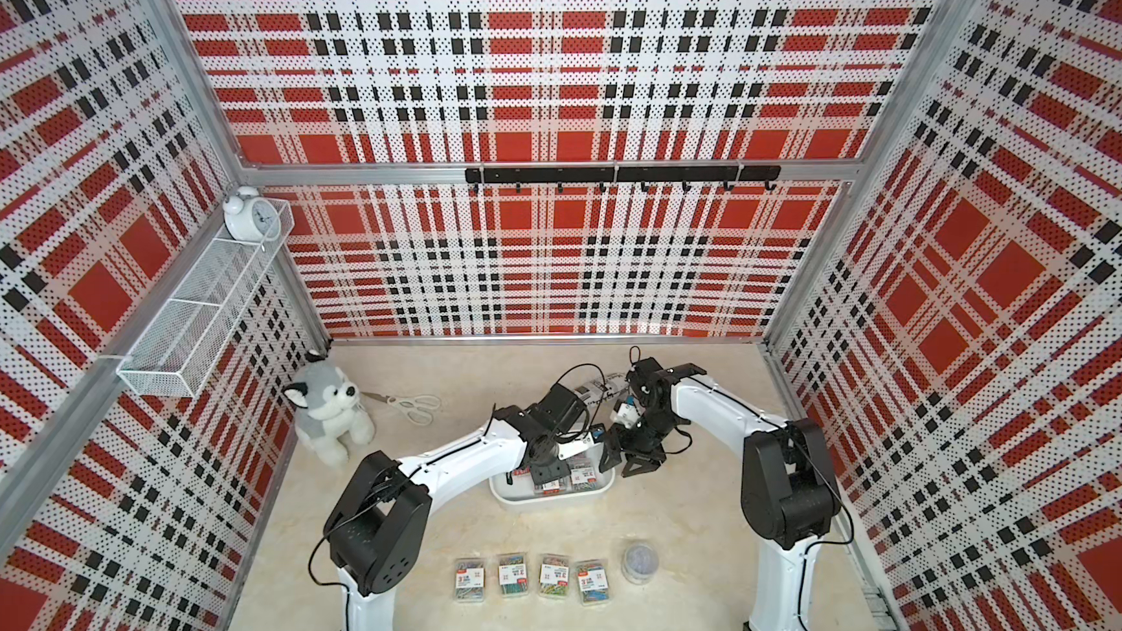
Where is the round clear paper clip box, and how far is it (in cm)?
(640, 559), 84.6 cm
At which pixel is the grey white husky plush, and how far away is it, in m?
(332, 419), 0.936 m
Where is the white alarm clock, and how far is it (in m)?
(248, 216), 0.810 m
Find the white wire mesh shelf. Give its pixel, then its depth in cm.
(175, 353), 69.8 cm
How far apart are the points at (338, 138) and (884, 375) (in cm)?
111.3
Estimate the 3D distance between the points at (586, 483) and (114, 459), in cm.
75.0
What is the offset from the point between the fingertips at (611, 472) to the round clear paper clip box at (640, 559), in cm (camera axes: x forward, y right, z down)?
-8.6, 3.7, 14.0
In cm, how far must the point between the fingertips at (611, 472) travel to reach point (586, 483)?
5.4
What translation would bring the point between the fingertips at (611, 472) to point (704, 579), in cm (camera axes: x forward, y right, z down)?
-7.1, 15.6, 18.2
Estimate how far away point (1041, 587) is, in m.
0.623
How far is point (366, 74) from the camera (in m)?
0.798
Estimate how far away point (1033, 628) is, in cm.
63.5
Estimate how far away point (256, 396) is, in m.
0.989
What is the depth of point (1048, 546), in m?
0.614
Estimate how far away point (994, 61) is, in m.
0.682
